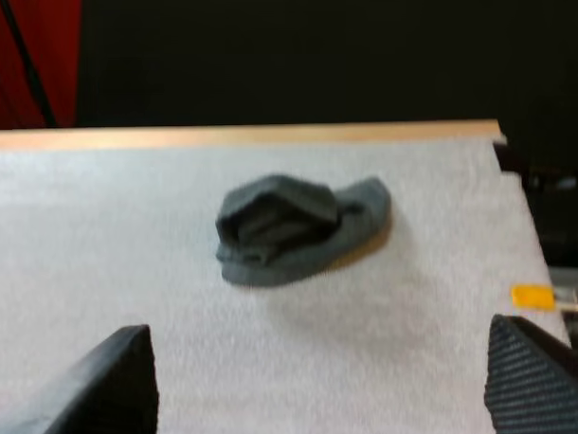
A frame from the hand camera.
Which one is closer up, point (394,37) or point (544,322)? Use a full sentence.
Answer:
Point (394,37) and point (544,322) differ in depth, and the closer of them is point (544,322).
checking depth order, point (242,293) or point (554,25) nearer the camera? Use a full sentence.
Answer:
Looking at point (242,293) and point (554,25), what sits nearer the lens is point (242,293).
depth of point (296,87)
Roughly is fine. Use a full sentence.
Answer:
From where the picture was taken, point (296,87) is about 50 in away.
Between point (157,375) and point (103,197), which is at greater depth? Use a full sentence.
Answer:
Between point (157,375) and point (103,197), the object deeper in the scene is point (103,197).
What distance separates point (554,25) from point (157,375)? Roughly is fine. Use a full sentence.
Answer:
Between point (554,25) and point (157,375), the distance is 43 in.
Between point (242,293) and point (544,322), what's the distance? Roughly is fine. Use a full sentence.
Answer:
A straight line from point (242,293) to point (544,322) would be 11 in long.
